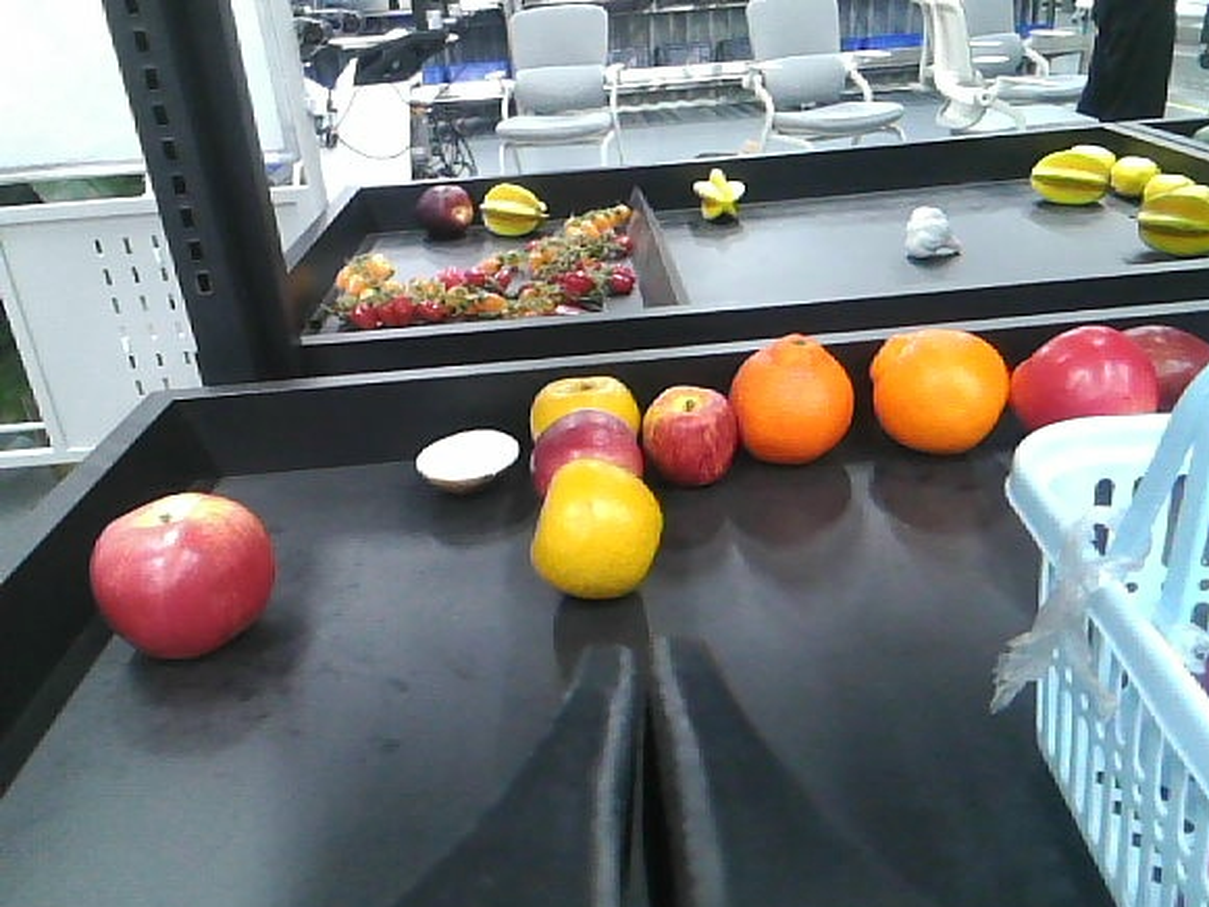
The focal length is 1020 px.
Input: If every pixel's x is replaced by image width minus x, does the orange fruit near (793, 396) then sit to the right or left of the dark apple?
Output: left
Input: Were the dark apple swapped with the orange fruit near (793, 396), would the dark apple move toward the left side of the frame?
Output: no
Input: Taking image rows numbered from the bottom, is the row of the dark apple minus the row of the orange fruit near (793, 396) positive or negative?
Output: negative
